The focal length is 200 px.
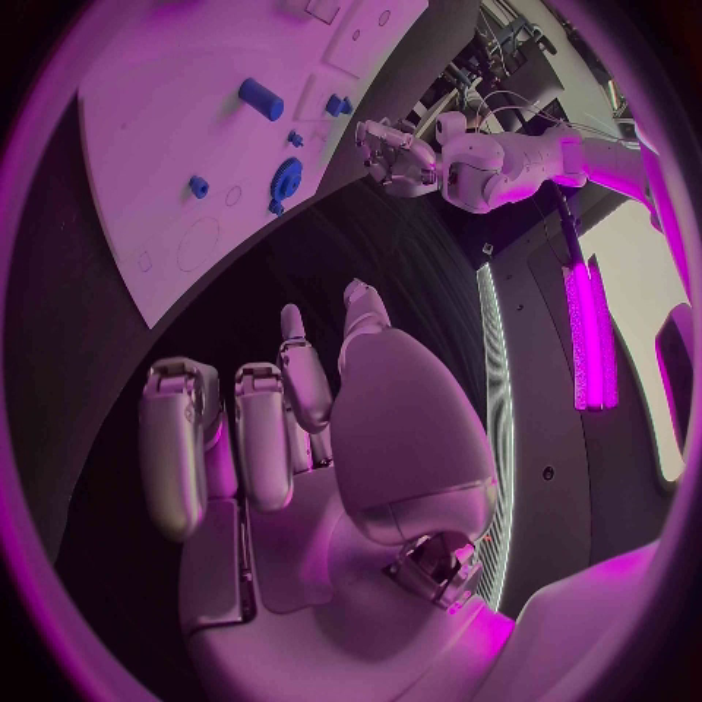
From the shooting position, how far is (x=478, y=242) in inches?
99.74

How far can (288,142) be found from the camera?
195mm

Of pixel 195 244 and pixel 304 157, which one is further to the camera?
pixel 304 157

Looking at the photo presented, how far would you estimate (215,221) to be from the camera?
18.3 centimetres

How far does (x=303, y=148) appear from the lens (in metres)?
0.23

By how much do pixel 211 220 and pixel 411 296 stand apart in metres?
1.15

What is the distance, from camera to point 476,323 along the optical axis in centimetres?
207.4

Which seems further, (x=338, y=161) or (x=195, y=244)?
(x=338, y=161)

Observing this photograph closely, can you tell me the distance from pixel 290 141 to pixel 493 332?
2.89m

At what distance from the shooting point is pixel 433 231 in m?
1.83

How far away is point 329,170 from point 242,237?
25.6 centimetres

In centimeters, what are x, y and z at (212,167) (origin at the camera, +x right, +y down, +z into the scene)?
(-12.4, -13.7, 12.7)

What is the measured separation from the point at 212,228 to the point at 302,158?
167 millimetres

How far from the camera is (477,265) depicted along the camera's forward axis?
276.8 centimetres

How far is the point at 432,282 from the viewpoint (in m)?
1.43

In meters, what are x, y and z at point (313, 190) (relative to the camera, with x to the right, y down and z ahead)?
(-0.073, -0.288, 0.383)

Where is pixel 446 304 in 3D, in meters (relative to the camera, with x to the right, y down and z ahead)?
(0.867, -0.313, 1.542)

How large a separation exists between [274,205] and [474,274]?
346.5 cm

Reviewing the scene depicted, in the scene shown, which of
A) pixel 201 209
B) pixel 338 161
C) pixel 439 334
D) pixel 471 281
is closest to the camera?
pixel 201 209

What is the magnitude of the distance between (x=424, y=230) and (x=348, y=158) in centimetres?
154.1

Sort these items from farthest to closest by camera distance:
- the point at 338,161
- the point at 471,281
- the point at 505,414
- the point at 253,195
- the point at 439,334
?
1. the point at 471,281
2. the point at 505,414
3. the point at 439,334
4. the point at 338,161
5. the point at 253,195

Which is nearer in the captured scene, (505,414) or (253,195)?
(253,195)

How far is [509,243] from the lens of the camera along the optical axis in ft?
7.85
